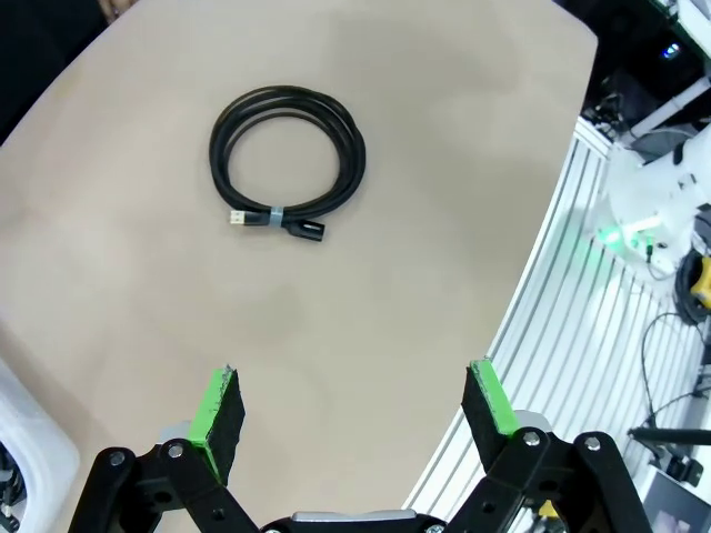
Along the viewing direction, how far away is the point at (281,21)? Answer in a sentence.

The point at (281,21) has a depth from the camera of 0.424 m.

Tell me the distance from the viewpoint to the point at (57,238). Answer in a sentence.

The point at (57,238) sits 0.328 m from the camera.

So how far away from us is the point at (466,235) in this picture? Answer in a sentence.

From the lens, the point at (466,235) is about 0.401 m away.

